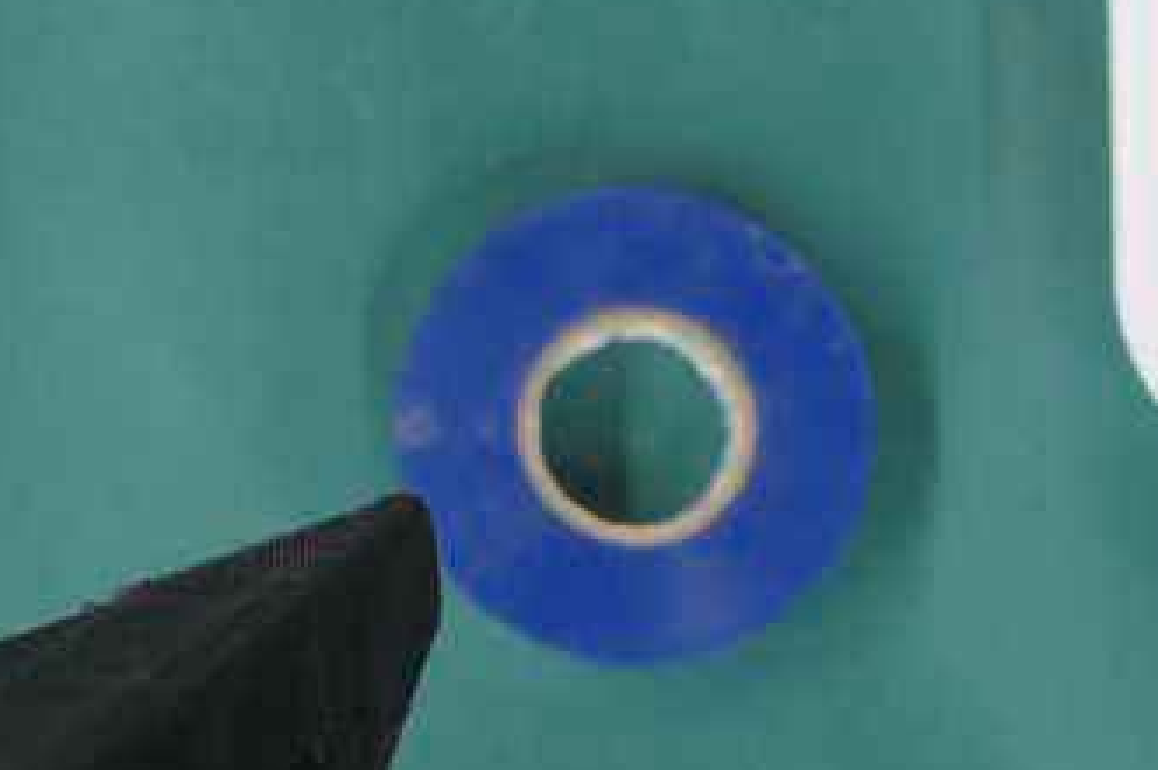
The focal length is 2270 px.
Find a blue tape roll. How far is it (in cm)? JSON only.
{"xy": [634, 260], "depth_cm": 35.7}
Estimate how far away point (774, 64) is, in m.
0.375
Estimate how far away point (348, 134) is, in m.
0.363
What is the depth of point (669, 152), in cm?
37.1
